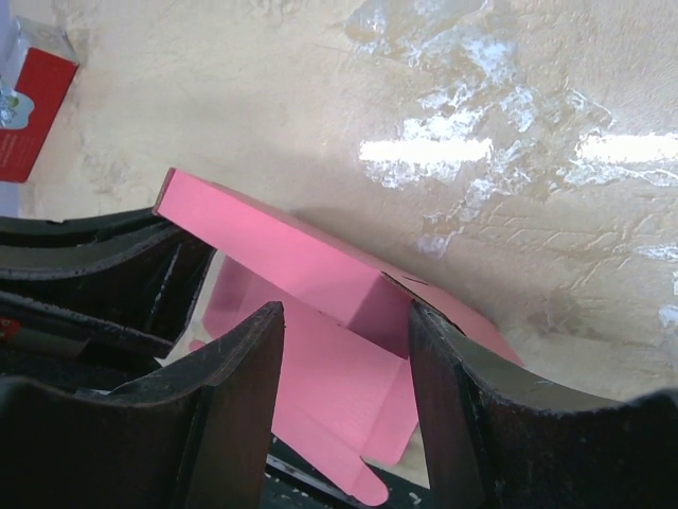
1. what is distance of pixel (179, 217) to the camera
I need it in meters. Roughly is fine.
0.20 m
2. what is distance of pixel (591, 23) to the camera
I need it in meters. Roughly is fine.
0.18 m
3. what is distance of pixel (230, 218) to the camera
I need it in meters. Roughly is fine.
0.18 m
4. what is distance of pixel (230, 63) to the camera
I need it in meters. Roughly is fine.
0.30 m
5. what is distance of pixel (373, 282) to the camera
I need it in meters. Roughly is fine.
0.14 m
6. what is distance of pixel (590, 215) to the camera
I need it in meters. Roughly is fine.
0.19 m
